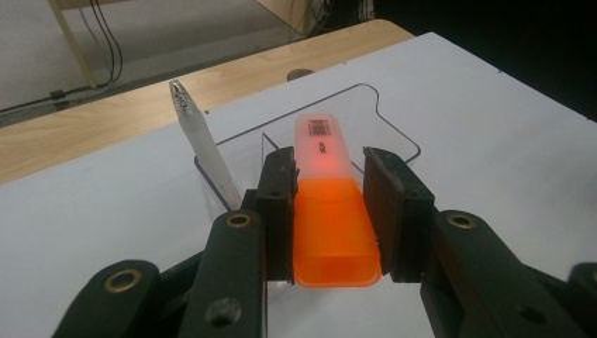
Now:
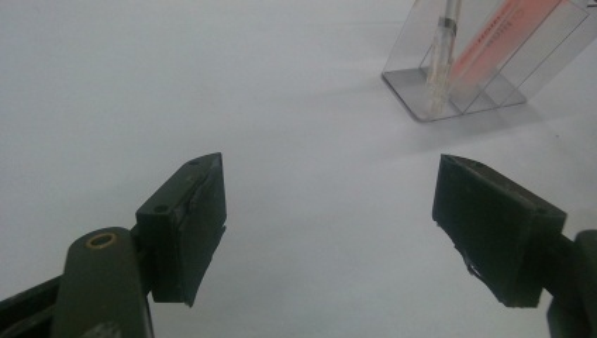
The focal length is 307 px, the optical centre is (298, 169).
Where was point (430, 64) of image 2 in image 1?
hidden
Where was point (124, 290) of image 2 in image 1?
on the gripper
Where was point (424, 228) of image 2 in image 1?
out of view
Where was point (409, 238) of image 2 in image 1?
out of view
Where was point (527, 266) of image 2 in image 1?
on the gripper
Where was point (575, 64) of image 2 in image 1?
[429, 137]
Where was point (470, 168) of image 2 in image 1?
on the gripper
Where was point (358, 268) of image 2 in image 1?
out of view
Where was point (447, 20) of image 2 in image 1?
hidden
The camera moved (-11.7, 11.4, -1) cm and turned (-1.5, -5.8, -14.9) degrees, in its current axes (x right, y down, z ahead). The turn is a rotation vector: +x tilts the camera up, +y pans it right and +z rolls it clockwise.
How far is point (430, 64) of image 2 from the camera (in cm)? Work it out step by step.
Match in image 1: hidden, so can't triangulate
Depth: about 21.0 cm
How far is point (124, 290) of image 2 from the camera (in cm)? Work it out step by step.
Match in image 1: it moves with the camera, so can't triangulate
Depth: about 5.2 cm
